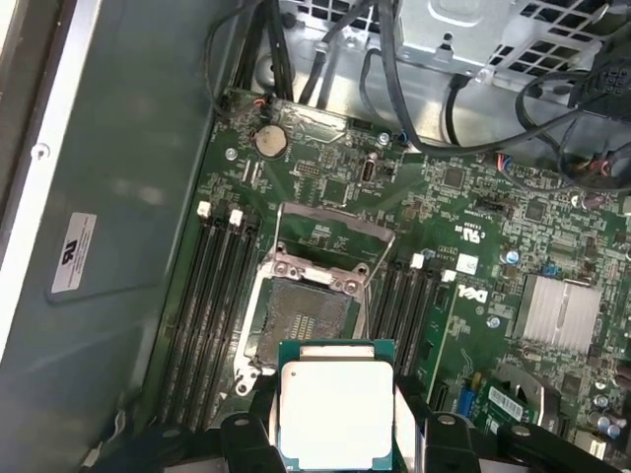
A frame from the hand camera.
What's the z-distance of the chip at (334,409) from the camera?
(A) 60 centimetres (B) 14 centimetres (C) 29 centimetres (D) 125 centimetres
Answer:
B
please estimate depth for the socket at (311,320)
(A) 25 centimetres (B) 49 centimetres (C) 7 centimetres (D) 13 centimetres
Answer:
A
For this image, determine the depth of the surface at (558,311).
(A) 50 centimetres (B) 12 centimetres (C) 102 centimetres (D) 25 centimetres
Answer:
D
